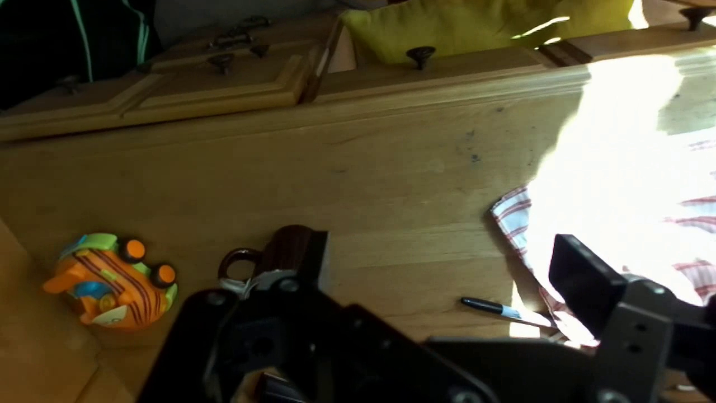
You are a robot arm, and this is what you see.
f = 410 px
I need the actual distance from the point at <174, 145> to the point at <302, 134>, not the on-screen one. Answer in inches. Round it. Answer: 5 inches.
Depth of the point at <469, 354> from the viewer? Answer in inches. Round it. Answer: 4 inches.
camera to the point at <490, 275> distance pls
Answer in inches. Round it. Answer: 18 inches.
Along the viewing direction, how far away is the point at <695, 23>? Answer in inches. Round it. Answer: 16 inches.
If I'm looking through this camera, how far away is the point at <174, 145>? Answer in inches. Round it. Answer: 15 inches.
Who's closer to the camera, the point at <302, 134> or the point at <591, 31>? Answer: The point at <302, 134>.
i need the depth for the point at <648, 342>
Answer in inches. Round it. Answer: 3 inches.
